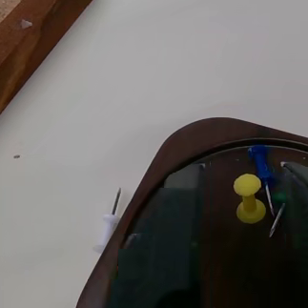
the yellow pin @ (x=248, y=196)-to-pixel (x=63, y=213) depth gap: 2.9 cm.
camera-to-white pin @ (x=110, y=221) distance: 13.4 cm.
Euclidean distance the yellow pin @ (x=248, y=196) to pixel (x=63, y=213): 6.7 cm.
